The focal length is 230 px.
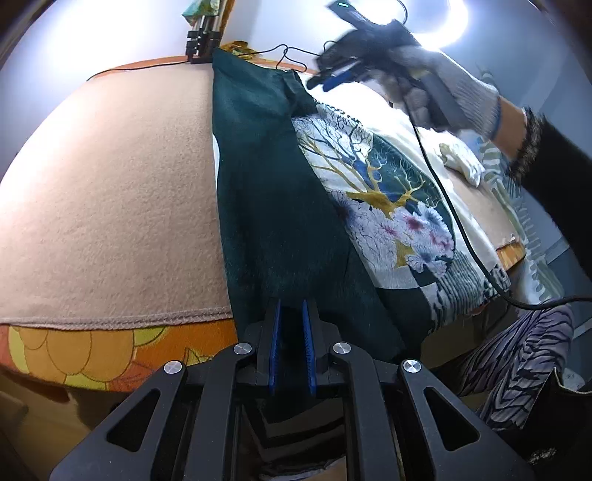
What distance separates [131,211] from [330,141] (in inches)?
8.47

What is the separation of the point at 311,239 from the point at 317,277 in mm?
27

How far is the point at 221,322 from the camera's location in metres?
0.12

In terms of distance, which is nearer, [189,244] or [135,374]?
[135,374]

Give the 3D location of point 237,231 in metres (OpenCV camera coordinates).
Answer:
(-0.035, -0.011, 0.142)

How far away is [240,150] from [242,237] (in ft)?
0.30

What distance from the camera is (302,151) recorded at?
0.21 m

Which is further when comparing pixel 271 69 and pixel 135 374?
pixel 271 69

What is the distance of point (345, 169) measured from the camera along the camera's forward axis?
0.711ft

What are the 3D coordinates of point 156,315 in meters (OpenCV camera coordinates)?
(-0.073, 0.036, 0.104)

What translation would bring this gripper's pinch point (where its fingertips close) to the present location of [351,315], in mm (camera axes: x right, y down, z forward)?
(38, 8, 6)

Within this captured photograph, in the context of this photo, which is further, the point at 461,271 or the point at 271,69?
the point at 271,69

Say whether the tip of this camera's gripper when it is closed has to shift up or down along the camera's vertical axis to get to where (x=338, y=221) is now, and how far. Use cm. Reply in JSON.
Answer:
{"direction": "up", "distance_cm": 5.5}

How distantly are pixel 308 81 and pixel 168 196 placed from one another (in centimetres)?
24.9

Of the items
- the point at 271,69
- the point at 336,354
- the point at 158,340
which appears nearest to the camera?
the point at 336,354

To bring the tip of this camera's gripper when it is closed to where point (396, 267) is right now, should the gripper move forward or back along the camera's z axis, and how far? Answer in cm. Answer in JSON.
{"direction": "forward", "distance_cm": 3.8}

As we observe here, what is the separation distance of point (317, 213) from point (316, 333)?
0.330 ft

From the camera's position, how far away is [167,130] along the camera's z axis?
0.605ft

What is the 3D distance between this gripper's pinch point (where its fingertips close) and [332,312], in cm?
2.6

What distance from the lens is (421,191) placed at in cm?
25.2

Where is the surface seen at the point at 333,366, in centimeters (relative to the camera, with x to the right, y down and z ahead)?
(1.4, 4.2, 7.2)

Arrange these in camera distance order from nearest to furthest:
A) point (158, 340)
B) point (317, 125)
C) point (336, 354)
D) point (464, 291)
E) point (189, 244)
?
point (336, 354) < point (158, 340) < point (189, 244) < point (464, 291) < point (317, 125)

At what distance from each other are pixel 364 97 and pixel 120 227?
0.55 meters

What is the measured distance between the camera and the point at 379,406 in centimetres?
4.8

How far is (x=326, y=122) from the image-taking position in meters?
0.26

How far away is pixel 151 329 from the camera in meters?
0.10

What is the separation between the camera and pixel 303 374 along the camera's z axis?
108 millimetres
